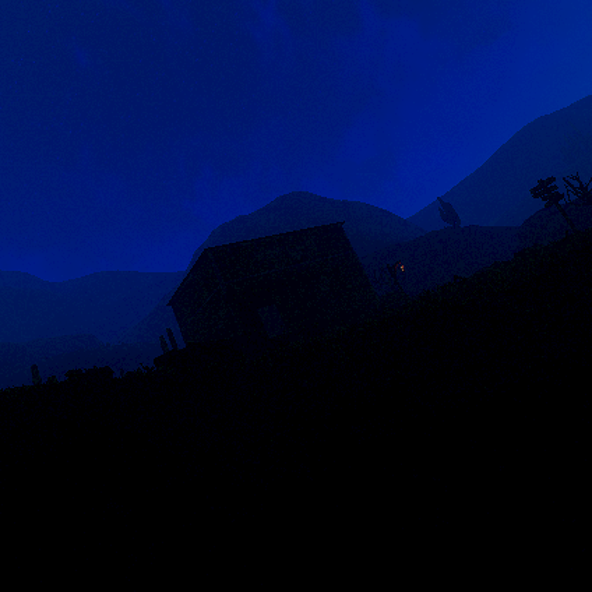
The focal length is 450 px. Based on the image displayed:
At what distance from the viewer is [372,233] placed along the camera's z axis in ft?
199

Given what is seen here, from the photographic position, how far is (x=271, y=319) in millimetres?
34148

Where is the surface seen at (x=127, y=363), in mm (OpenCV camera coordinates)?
(-19240, 7719, 50178)

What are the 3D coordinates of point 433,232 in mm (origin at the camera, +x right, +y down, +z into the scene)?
(14090, -6686, 47619)

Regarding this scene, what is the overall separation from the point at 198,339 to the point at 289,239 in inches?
336

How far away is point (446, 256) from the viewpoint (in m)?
44.0

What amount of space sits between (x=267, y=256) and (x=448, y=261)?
23.5 m

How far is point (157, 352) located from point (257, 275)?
111 ft

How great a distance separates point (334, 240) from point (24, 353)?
48.0 metres

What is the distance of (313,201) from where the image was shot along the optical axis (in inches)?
3078

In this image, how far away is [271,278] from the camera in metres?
25.7

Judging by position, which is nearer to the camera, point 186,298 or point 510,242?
point 186,298

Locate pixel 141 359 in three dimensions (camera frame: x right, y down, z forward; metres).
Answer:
(-18.18, 7.45, 51.81)

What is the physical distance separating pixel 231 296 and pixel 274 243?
16.8 ft

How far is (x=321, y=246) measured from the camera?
28.6 metres

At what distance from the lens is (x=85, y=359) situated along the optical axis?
162 feet

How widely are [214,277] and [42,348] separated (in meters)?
45.3

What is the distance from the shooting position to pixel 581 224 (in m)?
34.9

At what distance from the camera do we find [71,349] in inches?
2447
